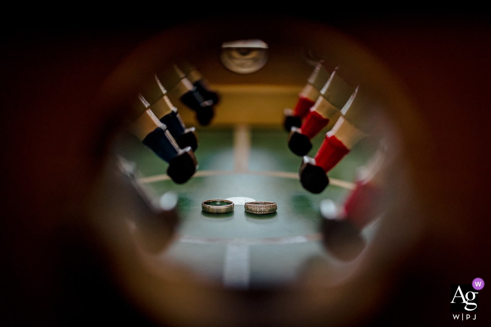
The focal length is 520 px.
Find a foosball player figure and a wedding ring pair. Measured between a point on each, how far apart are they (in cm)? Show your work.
Foosball player figure: pixel (355, 211), depth ≈ 28.6 cm
Wedding ring pair: pixel (230, 206), depth ≈ 30.6 cm
Gap in the image plane ≈ 7.0 cm
Depth gap = 30.6 - 28.6 = 2.0 cm
Straight-line distance = √(gap in the image plane² + depth gap²) = √(7.0² + 2.0²) = 7.3 cm
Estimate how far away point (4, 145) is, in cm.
21.0
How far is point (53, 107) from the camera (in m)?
0.210
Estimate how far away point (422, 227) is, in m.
0.213
